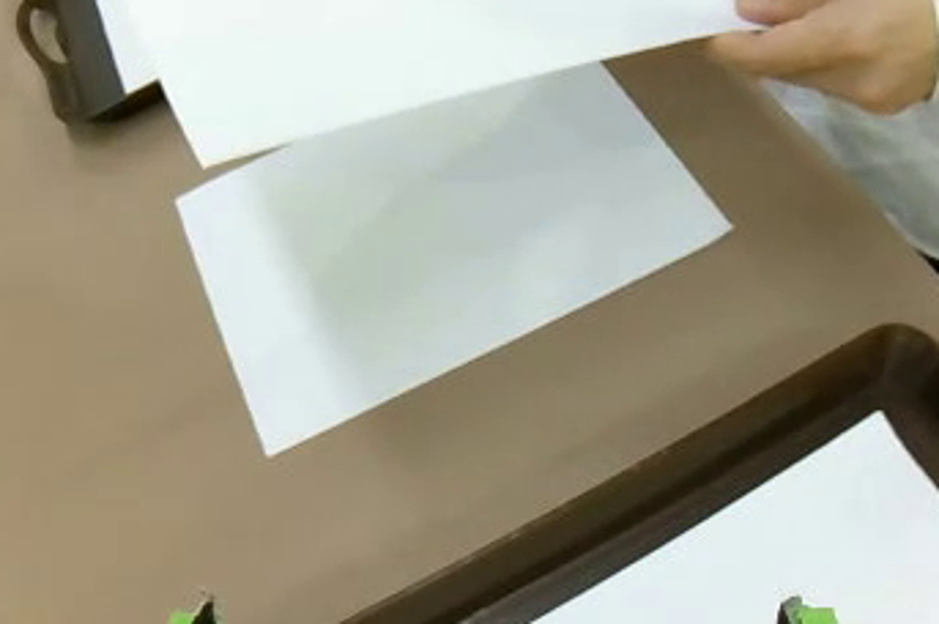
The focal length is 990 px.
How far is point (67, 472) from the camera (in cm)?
54.1
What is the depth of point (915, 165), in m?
0.647
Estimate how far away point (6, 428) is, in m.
0.563
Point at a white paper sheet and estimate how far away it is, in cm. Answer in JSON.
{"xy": [370, 258], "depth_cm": 58.8}
